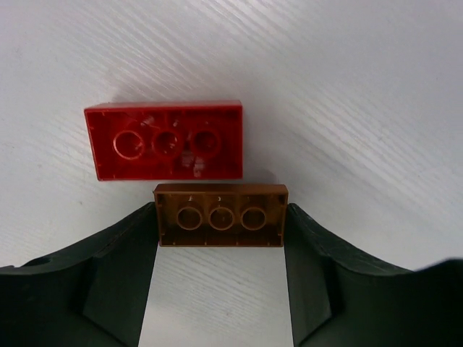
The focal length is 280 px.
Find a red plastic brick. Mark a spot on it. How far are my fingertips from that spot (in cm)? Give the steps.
Where the fingertips would meet: pixel (218, 210), depth ~ 14.9 cm
Red plastic brick: pixel (140, 140), depth ~ 11.6 cm
Forward = object depth - fingertip depth = 11.6 - 14.9 = -3.3 cm
Right of the fingertips ~ -3.1 cm
Down from the fingertips ~ -3.2 cm
Distance = sqrt(forward**2 + right**2 + down**2) = sqrt((-3.3)**2 + (-3.1)**2 + (-3.2)**2) = 5.5 cm
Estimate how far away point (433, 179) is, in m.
0.147
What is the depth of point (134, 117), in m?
0.114
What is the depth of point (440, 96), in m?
0.132
